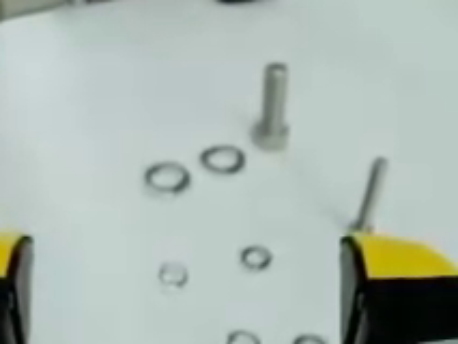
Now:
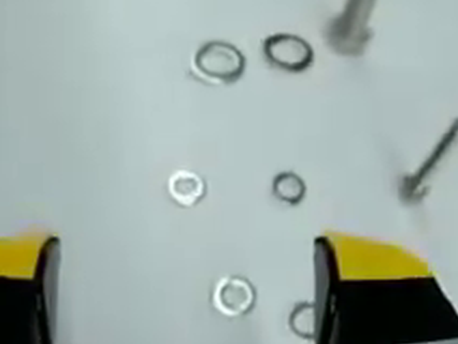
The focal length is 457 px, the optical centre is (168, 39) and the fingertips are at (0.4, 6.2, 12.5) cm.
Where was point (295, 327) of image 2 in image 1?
out of view
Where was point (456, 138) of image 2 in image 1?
[380, 175]
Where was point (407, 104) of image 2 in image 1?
[334, 171]
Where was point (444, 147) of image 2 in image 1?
[372, 185]
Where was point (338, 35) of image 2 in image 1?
[262, 135]
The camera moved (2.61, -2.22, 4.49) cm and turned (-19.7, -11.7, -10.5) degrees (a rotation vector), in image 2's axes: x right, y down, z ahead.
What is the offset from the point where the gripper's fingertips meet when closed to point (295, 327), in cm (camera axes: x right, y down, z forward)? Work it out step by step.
In image 1: out of view, so can't triangulate
Depth ≈ 16.5 cm
Right of the camera ≈ 5.5 cm
Down from the camera ≈ 12.6 cm
From the fingertips = (right, down, depth) - fingertips = (5.5, 12.6, 16.5) - (0.4, 6.2, 12.5) = (5.1, 6.4, 4.0) cm
Would closing now pinch that exact spot? no
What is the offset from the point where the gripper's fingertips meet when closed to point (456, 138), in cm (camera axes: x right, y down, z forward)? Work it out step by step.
In image 1: (380, 175)
Lens distortion: too large to triangulate
Depth ≈ 17.7 cm
Right of the camera ≈ 13.3 cm
Down from the camera ≈ 4.6 cm
From the fingertips = (right, down, depth) - fingertips = (13.3, 4.6, 17.7) - (0.4, 6.2, 12.5) = (12.9, -1.6, 5.2) cm
Would closing now pinch that exact spot? no
